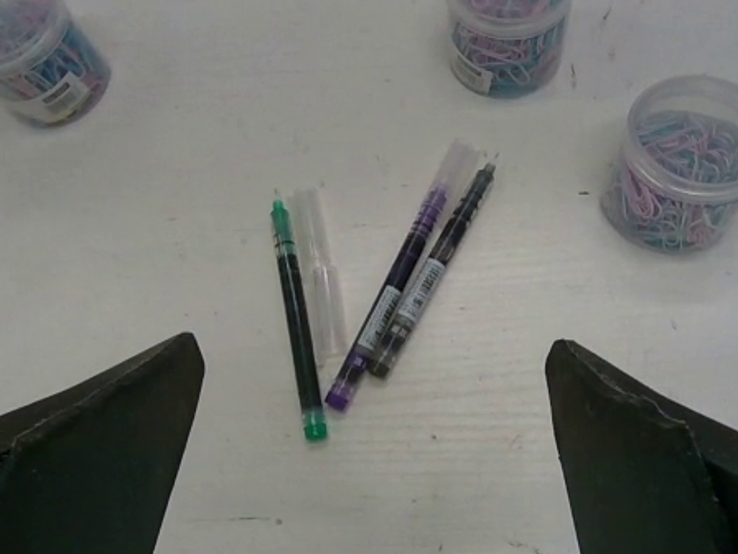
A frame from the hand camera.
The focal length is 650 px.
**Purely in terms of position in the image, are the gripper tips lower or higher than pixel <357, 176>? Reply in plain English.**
The gripper tips are lower in the image.

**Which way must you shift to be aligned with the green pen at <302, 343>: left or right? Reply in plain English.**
left

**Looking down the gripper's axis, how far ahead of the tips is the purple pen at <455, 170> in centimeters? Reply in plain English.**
About 15.6 cm.

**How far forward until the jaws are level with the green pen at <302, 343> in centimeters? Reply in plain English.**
Around 7.8 cm to go.

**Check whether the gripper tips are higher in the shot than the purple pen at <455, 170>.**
No.

